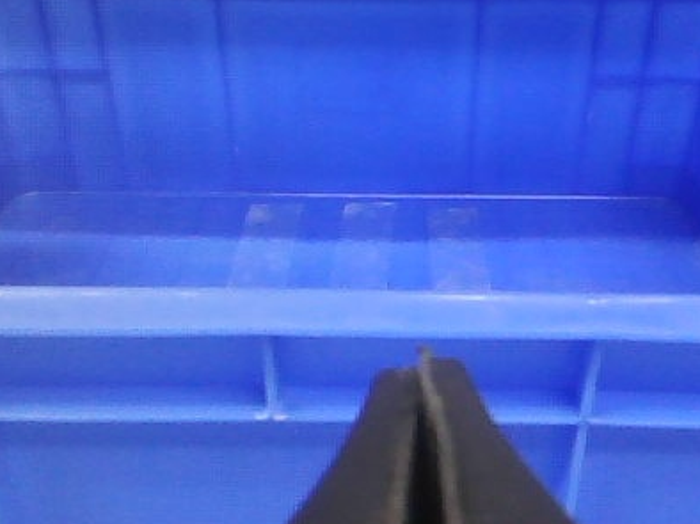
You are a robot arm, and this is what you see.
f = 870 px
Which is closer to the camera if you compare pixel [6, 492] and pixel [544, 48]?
pixel [6, 492]

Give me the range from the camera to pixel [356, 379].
19.4 cm

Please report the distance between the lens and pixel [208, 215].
50.9 cm

